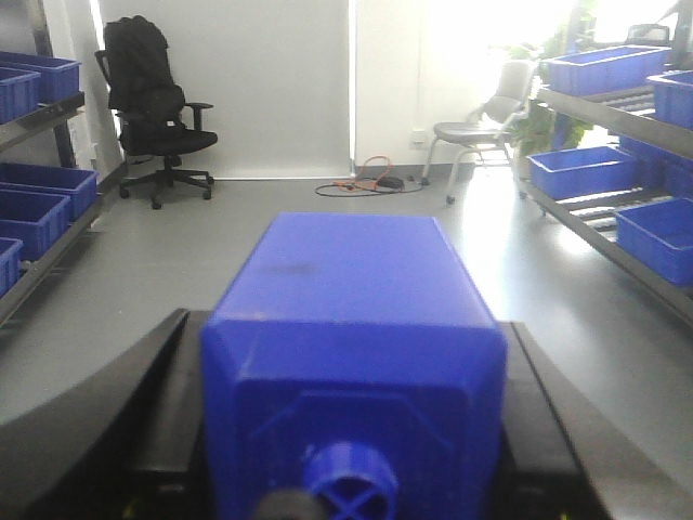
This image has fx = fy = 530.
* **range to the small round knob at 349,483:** 0.2 feet
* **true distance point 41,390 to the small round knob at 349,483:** 6.3 feet
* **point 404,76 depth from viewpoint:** 11.1 feet
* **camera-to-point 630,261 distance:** 5.7 feet
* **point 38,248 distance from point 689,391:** 7.1 feet
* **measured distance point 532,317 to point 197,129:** 7.1 feet
